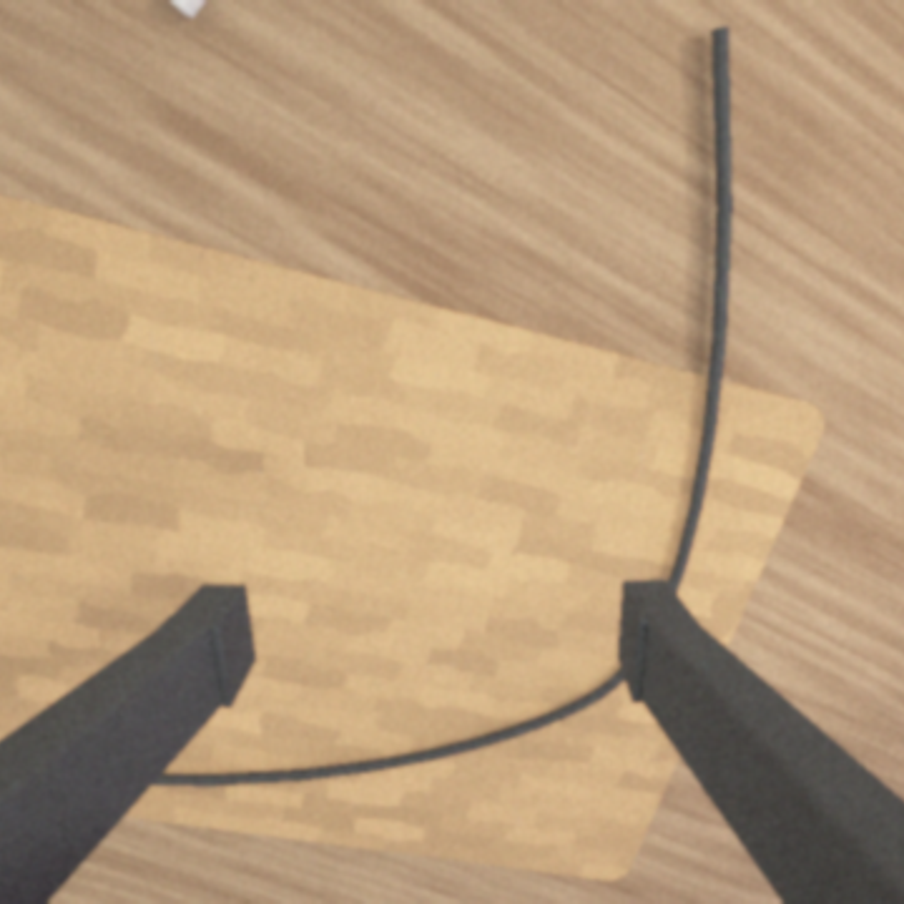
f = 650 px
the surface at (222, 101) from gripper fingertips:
6.4 in.
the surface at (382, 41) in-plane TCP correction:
0.7 in left, 5.1 in up.
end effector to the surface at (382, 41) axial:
3.9 in.
